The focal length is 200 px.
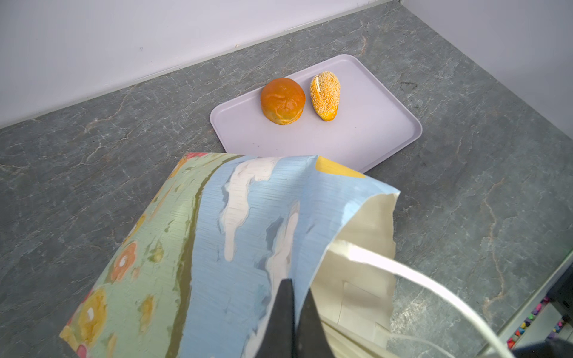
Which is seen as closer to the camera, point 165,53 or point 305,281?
point 305,281

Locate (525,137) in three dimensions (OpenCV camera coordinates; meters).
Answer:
(0.522, -0.080, 0.445)

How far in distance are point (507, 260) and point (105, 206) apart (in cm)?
67.7

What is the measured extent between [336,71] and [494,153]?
37.8 cm

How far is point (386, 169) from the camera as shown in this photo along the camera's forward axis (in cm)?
39.2

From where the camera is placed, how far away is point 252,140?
1.313 feet

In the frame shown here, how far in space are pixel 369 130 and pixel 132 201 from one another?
462 millimetres

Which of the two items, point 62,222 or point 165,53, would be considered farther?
point 165,53

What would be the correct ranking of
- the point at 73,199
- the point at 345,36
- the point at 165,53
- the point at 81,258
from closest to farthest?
the point at 81,258 → the point at 73,199 → the point at 165,53 → the point at 345,36

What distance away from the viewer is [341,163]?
1.280 feet

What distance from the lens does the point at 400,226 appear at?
13.74 inches

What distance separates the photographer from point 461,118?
457mm

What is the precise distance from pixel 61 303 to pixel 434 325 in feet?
1.744

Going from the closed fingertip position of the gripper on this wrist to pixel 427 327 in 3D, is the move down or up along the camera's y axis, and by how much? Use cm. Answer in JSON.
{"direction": "down", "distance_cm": 15.3}

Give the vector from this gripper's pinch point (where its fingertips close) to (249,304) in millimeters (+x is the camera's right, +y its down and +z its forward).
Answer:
(-26, 28, 39)

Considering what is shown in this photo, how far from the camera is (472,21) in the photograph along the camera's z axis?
1.736ft

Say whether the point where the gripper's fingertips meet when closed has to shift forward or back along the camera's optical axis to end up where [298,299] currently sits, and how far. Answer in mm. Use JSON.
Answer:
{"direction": "back", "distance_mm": 17}

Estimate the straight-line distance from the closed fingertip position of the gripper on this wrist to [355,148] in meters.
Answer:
0.353

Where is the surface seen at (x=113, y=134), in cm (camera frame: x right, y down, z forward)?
(-34.8, -7.7, 39.4)

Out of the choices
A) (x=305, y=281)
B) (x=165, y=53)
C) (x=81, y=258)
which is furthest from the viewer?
(x=165, y=53)

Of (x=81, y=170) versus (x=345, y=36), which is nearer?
(x=81, y=170)

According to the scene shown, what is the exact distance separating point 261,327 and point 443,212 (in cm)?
38.2

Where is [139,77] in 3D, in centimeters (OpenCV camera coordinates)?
(-34.3, -21.1, 45.7)

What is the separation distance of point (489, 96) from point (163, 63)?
79.1cm

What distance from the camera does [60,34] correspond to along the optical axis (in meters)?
0.361

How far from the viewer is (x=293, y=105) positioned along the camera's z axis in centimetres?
39.5

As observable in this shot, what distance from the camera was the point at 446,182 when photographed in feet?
1.274
